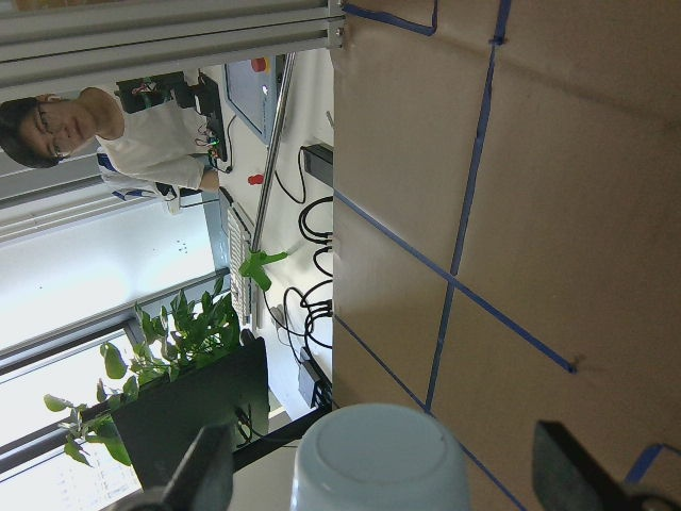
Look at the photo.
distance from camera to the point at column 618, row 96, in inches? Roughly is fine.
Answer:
13 inches
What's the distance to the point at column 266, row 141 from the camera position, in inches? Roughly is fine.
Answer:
37 inches
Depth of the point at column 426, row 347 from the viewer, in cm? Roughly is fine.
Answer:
65 centimeters
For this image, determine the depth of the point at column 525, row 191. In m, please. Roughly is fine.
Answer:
0.43 meters
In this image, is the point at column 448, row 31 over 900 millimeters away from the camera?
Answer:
no
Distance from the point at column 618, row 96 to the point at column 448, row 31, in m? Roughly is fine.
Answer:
0.17 meters
